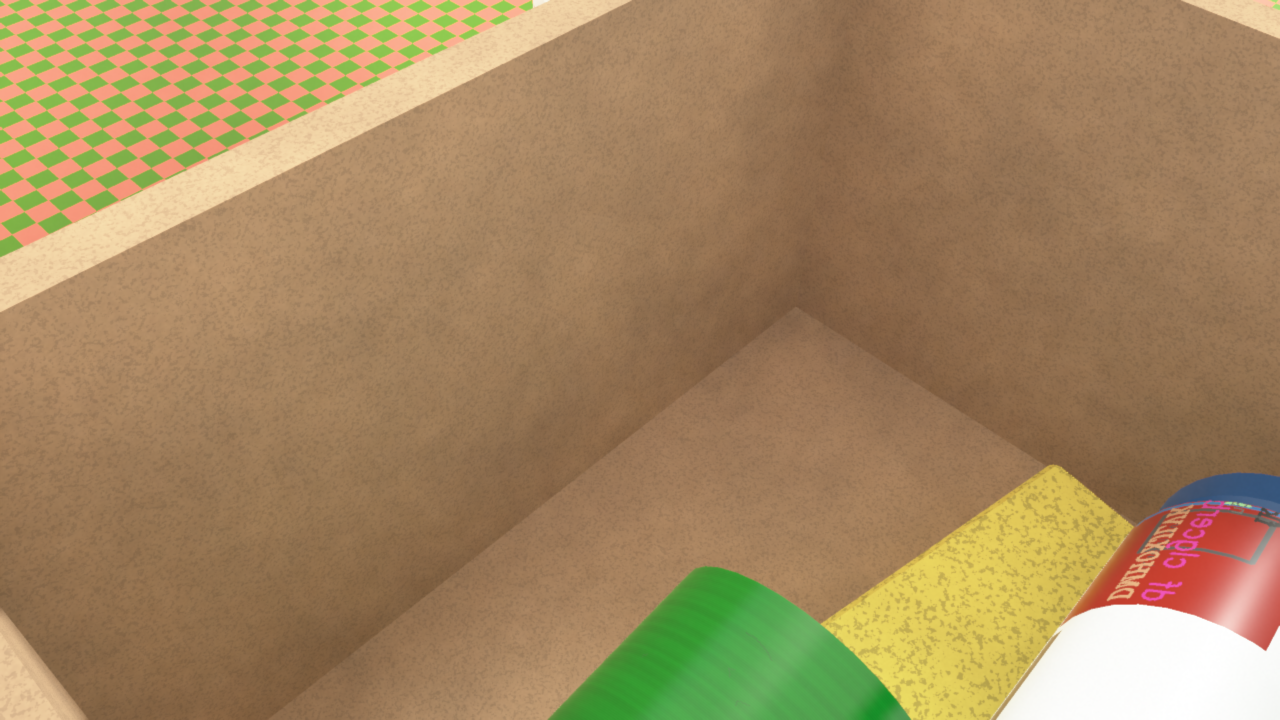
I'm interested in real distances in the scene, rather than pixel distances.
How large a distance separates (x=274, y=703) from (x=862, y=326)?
23.8 cm

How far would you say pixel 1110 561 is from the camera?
0.26m

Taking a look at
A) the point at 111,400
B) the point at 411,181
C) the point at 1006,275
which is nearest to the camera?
the point at 111,400

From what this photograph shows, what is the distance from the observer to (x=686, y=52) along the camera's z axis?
0.929 ft

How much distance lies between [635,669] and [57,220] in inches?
14.24

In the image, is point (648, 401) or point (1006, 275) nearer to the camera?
point (1006, 275)

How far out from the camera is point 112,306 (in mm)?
196

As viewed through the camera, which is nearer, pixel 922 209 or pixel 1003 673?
pixel 1003 673

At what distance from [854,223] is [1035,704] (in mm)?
205

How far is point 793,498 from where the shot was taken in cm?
36.4

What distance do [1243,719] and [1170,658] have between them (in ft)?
0.05

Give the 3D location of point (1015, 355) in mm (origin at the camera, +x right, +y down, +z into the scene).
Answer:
(125, -1, 360)

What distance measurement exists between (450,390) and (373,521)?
4.2 centimetres

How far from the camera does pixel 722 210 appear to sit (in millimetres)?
343

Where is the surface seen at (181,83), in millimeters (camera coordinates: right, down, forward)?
(-223, -135, 528)

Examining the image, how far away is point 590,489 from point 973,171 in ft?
0.52

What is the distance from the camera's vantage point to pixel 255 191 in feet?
0.68

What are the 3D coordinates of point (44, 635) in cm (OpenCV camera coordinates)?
(-12.4, 5.8, 22.7)

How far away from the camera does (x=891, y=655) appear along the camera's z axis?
0.28m

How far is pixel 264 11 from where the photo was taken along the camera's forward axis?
1.889 feet

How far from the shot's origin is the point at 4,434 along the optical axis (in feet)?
0.64

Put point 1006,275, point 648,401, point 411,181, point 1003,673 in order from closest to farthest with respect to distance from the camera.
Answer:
point 411,181 → point 1003,673 → point 1006,275 → point 648,401
